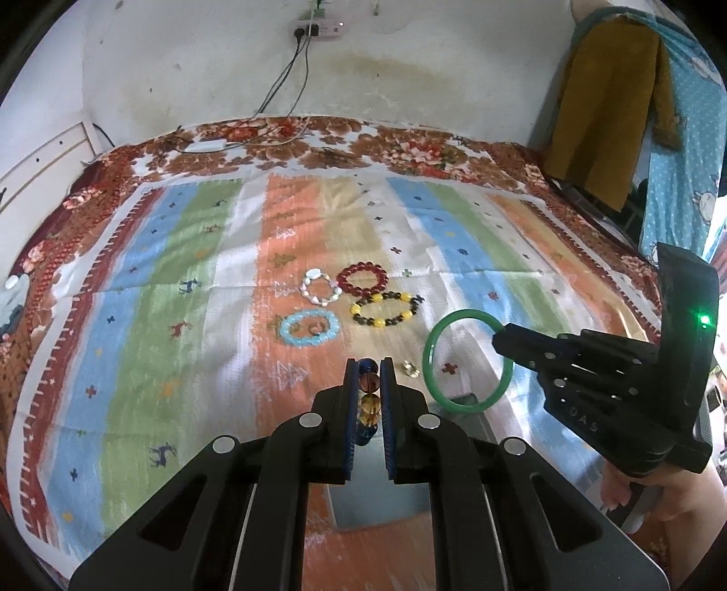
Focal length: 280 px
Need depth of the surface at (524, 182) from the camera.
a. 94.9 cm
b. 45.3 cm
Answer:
a
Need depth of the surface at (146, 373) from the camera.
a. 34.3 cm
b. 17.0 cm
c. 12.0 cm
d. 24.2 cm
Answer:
d
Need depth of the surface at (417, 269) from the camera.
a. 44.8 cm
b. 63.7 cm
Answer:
a
